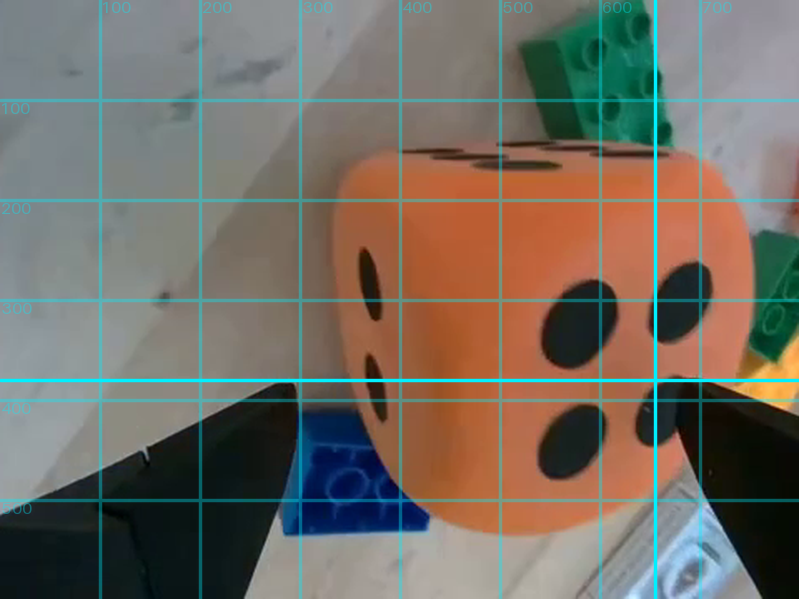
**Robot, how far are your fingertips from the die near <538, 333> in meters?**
0.022 metres

